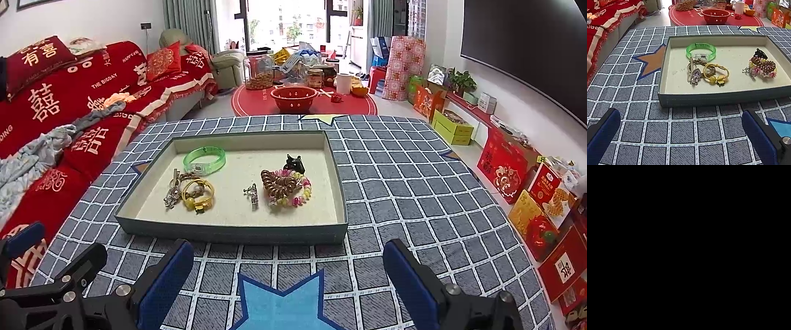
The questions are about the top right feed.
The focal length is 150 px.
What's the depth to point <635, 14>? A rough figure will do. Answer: 184 centimeters
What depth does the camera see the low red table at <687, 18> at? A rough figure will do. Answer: 95 centimeters
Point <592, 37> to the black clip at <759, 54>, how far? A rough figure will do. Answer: 106 centimeters
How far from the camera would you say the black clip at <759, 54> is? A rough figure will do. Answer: 33 centimeters
